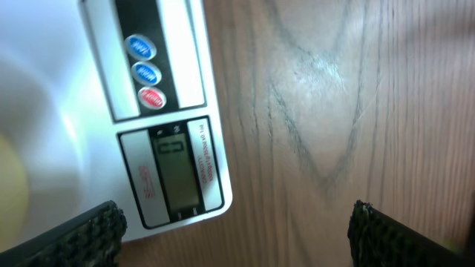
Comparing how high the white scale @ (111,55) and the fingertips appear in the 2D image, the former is higher.
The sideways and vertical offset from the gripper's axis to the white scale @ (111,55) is 2.7 in to the left and 2.1 in up.
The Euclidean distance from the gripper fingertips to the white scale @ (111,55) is 4.3 in.
